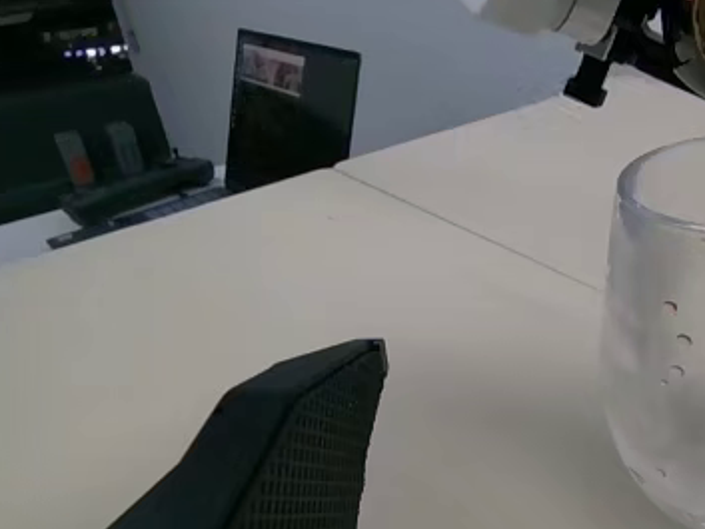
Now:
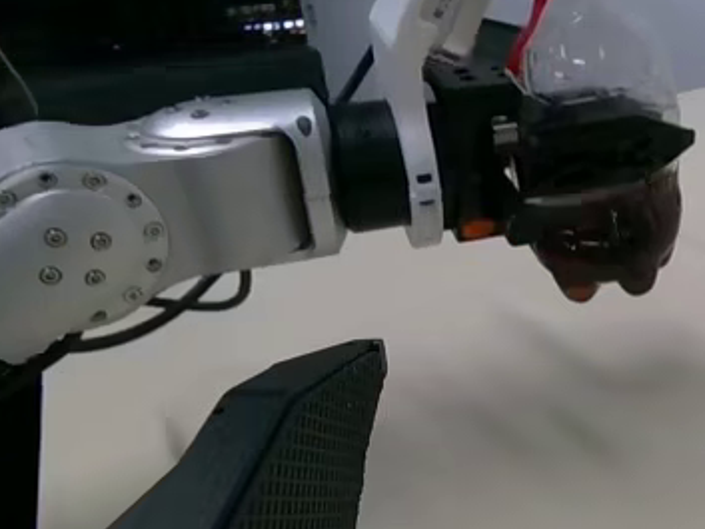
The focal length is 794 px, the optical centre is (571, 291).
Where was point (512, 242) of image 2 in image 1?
moved
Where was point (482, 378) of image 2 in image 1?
hidden
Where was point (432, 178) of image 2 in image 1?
moved
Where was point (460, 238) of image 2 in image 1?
moved
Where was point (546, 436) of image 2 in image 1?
[386, 489]
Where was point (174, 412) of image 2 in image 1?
out of view
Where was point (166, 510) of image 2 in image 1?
on the gripper
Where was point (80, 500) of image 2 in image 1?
out of view
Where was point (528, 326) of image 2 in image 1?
hidden
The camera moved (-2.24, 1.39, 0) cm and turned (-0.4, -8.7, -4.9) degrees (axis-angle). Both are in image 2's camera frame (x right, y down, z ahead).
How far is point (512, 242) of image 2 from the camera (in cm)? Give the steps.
Same point in image 1: it moved, so can't triangulate
Depth ≈ 30.7 cm
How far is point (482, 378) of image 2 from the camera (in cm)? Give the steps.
Same point in image 1: hidden, so can't triangulate
Depth ≈ 38.1 cm
